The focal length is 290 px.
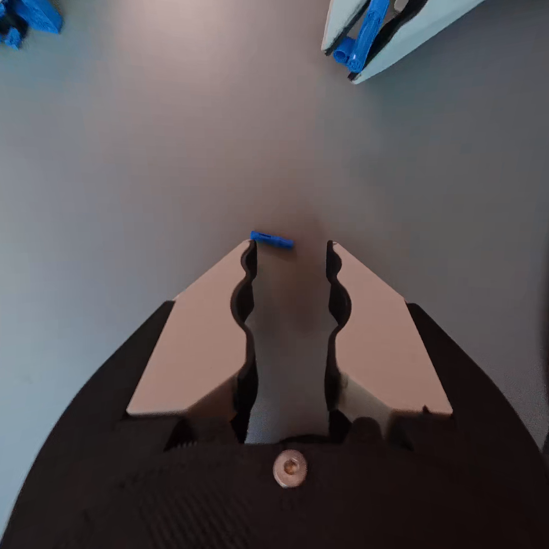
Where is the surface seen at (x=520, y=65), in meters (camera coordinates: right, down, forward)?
(0.154, -0.130, 0.168)

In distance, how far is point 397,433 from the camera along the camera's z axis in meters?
0.060

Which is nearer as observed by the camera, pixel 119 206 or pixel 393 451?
pixel 393 451

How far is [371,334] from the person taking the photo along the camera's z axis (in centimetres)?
8.1

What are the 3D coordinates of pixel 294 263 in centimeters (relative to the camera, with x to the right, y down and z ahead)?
(1.2, -0.7, 16.1)

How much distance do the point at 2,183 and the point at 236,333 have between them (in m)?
0.171

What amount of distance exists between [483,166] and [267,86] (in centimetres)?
13.7

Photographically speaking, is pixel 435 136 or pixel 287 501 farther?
pixel 435 136

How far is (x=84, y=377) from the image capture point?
158mm

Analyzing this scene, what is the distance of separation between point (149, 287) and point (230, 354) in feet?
0.333

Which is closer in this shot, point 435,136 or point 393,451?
point 393,451

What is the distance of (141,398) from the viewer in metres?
0.068

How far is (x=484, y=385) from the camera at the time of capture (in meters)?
0.066

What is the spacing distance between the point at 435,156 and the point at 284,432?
0.179m

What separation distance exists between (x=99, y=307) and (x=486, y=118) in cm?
24.9

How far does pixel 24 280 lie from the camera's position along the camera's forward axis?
0.529ft

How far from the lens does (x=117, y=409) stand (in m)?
0.066

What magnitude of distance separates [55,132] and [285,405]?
19.6 centimetres

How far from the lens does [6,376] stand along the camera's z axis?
15.8cm

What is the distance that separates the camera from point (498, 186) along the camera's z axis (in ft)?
0.533

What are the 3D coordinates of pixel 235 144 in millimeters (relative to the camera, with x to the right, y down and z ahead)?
(-21, -75, 166)
